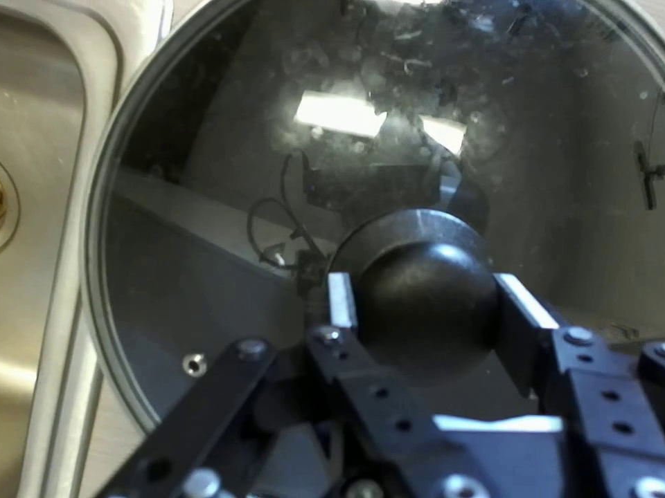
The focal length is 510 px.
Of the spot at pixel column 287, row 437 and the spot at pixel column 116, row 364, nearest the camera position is the spot at pixel column 287, row 437.
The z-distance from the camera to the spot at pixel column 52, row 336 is 31.4 centimetres.
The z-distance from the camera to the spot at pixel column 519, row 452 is 9.1 centimetres.
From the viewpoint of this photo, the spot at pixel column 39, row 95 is 45.2 centimetres away.
